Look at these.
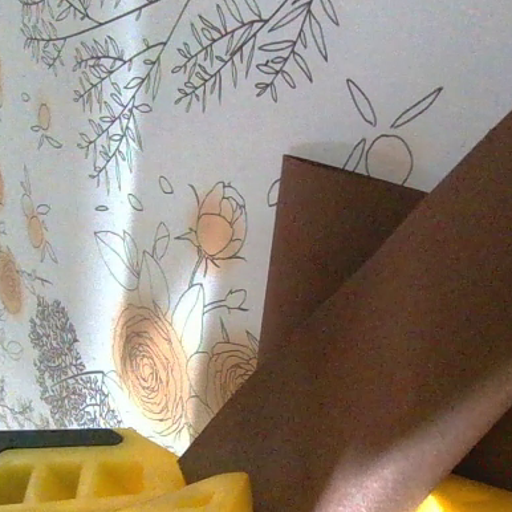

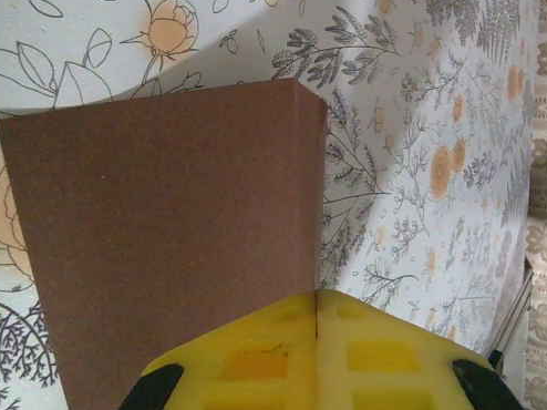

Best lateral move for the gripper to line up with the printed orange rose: right.
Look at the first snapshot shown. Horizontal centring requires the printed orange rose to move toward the right.
